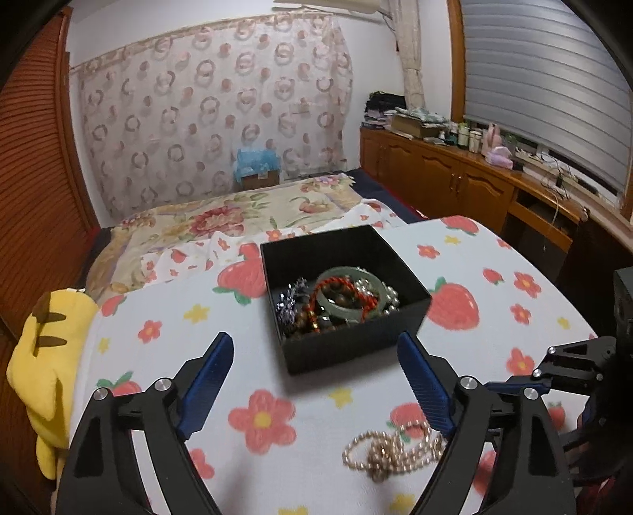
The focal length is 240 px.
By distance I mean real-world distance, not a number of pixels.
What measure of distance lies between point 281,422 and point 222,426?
0.165 ft

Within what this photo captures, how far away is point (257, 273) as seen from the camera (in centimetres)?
30.3

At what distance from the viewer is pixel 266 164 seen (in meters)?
1.785

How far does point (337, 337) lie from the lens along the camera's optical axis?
173mm

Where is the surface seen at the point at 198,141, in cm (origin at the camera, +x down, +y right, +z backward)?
(-100.1, -91.6, -154.8)

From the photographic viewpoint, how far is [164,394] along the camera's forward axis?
6.1 cm

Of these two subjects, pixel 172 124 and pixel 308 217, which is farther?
pixel 172 124

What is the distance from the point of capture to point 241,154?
1.763m

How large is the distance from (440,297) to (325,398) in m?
0.174

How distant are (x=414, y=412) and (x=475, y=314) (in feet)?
0.466

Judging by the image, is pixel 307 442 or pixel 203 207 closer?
pixel 307 442

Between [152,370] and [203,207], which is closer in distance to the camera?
[152,370]

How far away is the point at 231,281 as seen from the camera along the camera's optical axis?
0.291 metres

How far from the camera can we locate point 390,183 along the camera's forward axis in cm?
186.7

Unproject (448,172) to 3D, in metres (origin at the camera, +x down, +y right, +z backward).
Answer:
(-0.603, 0.822, -1.258)

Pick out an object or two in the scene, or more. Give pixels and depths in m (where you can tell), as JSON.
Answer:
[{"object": "pearl necklace", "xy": [396, 450]}, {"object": "black box", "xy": [344, 297], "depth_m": 0.222}, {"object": "cloth", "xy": [276, 356]}]

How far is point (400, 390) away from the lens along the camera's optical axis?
18.0 cm

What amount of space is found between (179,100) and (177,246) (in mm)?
1352
